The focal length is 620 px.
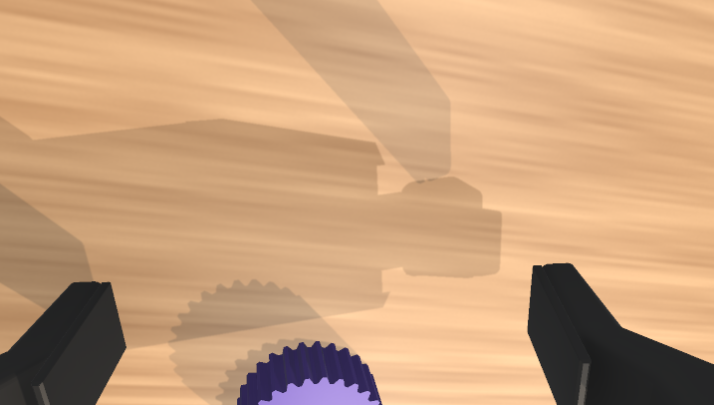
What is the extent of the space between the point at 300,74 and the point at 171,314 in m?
0.059

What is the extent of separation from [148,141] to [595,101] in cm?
9.3

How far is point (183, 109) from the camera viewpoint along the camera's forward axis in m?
0.118

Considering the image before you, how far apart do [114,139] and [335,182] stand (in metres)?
0.043

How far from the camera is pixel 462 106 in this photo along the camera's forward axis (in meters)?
0.128

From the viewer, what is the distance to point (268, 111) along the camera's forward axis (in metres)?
0.121

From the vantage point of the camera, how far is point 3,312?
0.127 meters

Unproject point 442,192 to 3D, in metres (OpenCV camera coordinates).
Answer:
(0.019, -0.002, 0.135)

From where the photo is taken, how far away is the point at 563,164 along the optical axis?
0.137 m

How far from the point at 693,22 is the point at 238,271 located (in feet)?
0.365

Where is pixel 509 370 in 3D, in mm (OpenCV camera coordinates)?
(39, 43, 158)

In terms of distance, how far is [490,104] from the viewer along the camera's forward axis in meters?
0.129

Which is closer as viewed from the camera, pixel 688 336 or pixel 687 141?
pixel 687 141

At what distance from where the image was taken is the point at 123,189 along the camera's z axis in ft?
0.400

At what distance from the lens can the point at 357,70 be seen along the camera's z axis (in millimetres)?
121
